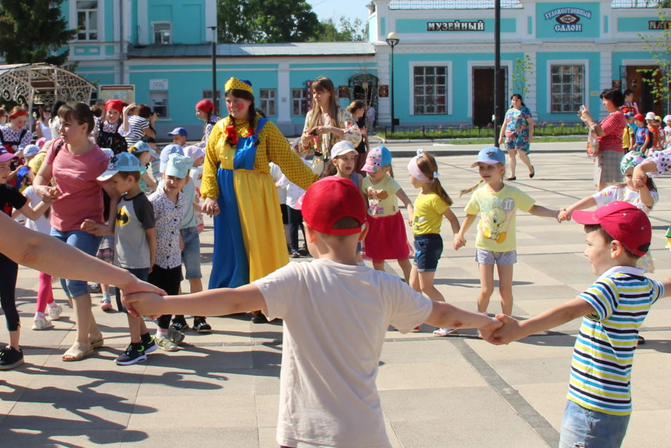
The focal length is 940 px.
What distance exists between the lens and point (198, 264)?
829 centimetres

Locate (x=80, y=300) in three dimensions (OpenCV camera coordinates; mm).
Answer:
(-1923, 585, 6947)

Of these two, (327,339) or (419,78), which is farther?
(419,78)

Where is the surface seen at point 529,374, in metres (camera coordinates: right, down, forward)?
(1.28, 1.01, 6.67)

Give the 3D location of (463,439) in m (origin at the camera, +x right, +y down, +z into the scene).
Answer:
(0.68, 1.17, 5.36)

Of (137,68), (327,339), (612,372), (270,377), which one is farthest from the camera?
(137,68)

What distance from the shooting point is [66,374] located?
6.63m

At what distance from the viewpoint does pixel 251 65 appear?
154 ft

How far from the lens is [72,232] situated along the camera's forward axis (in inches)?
273

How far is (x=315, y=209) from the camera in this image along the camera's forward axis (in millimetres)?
3009

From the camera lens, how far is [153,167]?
1419 cm

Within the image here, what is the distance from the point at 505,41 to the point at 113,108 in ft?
116

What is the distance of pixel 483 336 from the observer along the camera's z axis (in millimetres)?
3421

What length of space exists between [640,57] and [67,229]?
4564 cm

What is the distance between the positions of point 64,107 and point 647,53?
1792 inches

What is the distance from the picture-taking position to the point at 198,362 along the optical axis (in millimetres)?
7010

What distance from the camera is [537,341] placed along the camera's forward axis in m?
7.59

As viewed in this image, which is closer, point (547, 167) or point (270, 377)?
point (270, 377)

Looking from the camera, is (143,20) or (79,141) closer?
(79,141)

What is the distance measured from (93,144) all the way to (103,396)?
6.92 ft

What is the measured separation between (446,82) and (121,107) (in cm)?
3331

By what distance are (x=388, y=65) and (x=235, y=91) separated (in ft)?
133

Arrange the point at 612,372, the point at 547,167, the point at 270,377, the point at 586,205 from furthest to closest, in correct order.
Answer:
the point at 547,167
the point at 586,205
the point at 270,377
the point at 612,372
